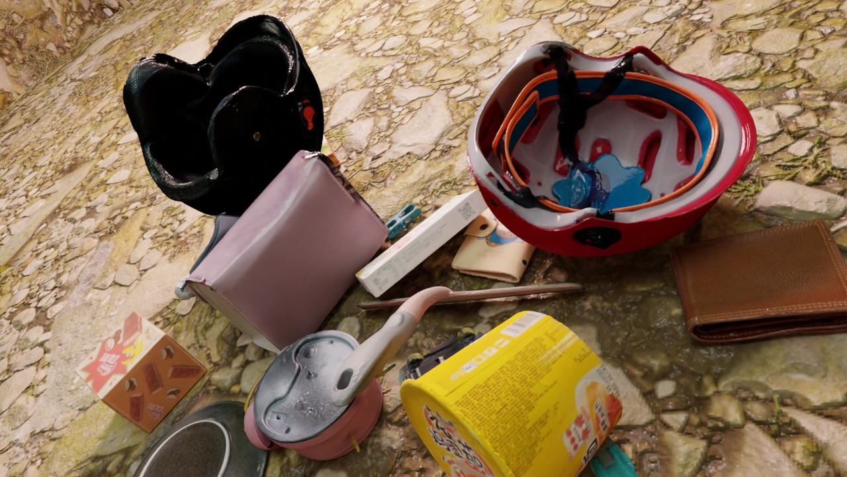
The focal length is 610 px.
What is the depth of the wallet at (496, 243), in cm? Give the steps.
Endpoints: (464, 233), (527, 265)
True size: about 7.7 cm
Size in pixels = sqrt((527 - 464)^2 + (265 - 233)^2) = 71 px
Distance from the camera = focal length * true size / size in pixels = 610 * 7.7 / 71 = 66.2 cm
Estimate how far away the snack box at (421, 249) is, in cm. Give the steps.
Endpoints: (364, 287), (480, 194)
True size: about 16.6 cm
Size in pixels = sqrt((480 - 364)^2 + (287 - 194)^2) = 149 px
Distance from the camera = focal length * true size / size in pixels = 610 * 16.6 / 149 = 68.0 cm
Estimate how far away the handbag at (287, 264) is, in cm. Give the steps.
Endpoints: (353, 186), (232, 324)
True size: about 20.7 cm
Size in pixels = sqrt((353 - 232)^2 + (324 - 186)^2) = 184 px
Distance from the camera = focal length * true size / size in pixels = 610 * 20.7 / 184 = 68.6 cm
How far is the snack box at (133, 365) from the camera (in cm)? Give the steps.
Endpoints: (102, 341), (174, 406)
True size: about 11.5 cm
Size in pixels = sqrt((174 - 102)^2 + (406 - 341)^2) = 97 px
Distance from the camera = focal length * true size / size in pixels = 610 * 11.5 / 97 = 72.3 cm
